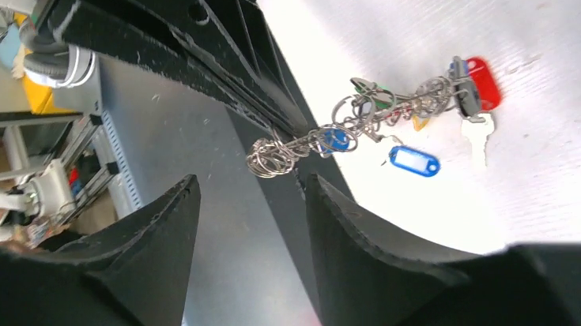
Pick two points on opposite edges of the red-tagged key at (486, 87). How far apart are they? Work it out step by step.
Actual size ≈ 4.8 cm
Opposite edges: (474, 57), (494, 108)
Apparent size = √((494 - 474)² + (108 - 57)²) = 55 px
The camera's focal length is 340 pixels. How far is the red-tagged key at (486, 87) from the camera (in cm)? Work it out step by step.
Depth = focal length × actual size / apparent size = 340 × 4.8 / 55 = 29.7 cm
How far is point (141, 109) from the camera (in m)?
0.661
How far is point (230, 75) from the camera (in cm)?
16.2
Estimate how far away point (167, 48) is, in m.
0.153
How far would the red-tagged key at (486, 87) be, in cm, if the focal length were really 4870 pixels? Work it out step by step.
Depth = focal length × actual size / apparent size = 4870 × 4.8 / 55 = 425.0 cm
